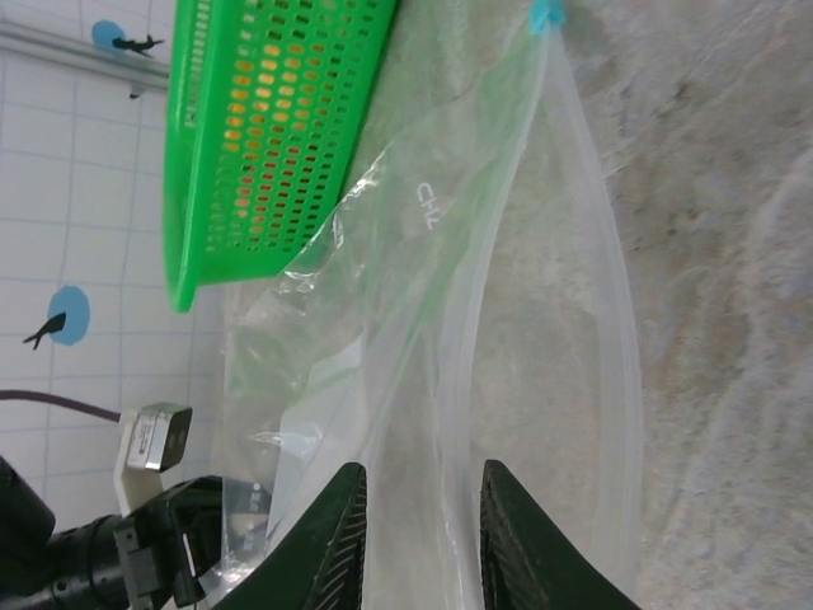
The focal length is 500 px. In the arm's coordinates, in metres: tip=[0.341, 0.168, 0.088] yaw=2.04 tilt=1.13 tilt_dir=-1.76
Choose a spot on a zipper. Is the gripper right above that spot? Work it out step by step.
Zipper: pixel (620, 345)
Going straight down, the gripper lands at: (670, 451)
Offset right in the image: about -0.014 m
Offset up in the image: about 0.030 m
Image right, in the arm's axes = (cos(yaw), sin(yaw)) = (cos(2.04), sin(2.04)) = (-0.452, 0.892)
Image up, in the arm's axes = (-sin(yaw), cos(yaw)) = (-0.892, -0.452)
Move = offset right * image right + offset up * image up = -0.014 * (-0.452, 0.892) + 0.030 * (-0.892, -0.452) = (-0.020, -0.026) m
New position = tip + move = (0.341, 0.168) + (-0.020, -0.026) = (0.321, 0.142) m
Distance to move = sqrt((-0.020)^2 + (-0.026)^2) = 0.033 m
Lined up (within 0.02 m)? 0.033 >= 0.02, so no
